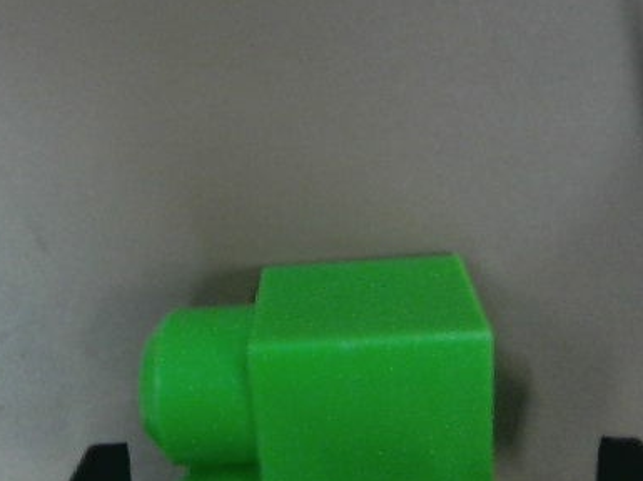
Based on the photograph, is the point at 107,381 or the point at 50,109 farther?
the point at 107,381

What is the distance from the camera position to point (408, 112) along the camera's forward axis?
138 millimetres

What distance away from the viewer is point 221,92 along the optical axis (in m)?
0.136

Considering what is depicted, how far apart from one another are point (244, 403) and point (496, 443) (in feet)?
0.209

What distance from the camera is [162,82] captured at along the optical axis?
5.34 inches

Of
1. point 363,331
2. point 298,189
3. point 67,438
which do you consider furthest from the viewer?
point 67,438

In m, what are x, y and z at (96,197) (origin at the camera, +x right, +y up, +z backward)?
(-0.042, 0.008, -0.144)

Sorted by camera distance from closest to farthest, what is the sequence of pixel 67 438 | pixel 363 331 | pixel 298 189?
pixel 363 331 < pixel 298 189 < pixel 67 438

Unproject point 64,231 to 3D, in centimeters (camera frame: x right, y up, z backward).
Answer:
(-4.9, 0.2, -14.6)

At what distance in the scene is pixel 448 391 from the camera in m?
0.120

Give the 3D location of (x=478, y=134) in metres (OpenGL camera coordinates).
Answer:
(0.028, 0.019, -0.139)

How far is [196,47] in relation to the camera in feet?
0.437

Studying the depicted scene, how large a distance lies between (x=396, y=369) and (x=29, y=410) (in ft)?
0.277

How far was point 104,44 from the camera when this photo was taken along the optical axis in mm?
133

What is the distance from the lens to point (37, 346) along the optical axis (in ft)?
0.510

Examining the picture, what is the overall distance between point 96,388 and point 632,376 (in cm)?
10.7

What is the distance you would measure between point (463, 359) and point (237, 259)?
5.0cm

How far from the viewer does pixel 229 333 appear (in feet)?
0.422

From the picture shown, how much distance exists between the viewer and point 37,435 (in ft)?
0.537

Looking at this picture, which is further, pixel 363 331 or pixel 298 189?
pixel 298 189

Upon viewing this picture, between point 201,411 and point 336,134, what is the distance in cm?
5.3

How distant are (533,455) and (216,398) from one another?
0.245ft

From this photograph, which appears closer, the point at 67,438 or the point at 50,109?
the point at 50,109
